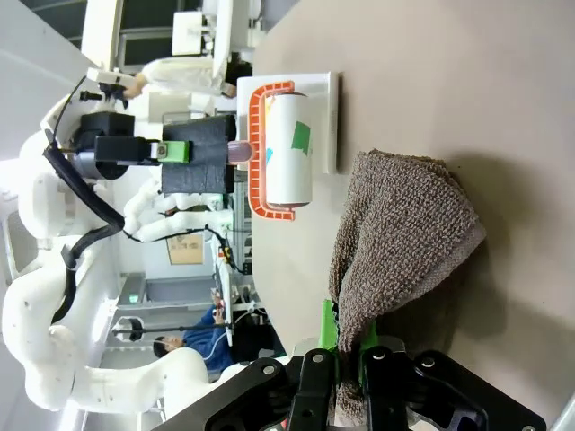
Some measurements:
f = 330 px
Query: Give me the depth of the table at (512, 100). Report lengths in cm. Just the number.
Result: 12.7
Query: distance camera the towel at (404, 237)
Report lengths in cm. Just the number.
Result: 11.2
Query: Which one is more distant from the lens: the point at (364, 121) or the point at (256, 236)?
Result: point at (256, 236)
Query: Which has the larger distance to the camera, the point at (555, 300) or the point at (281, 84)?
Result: point at (281, 84)
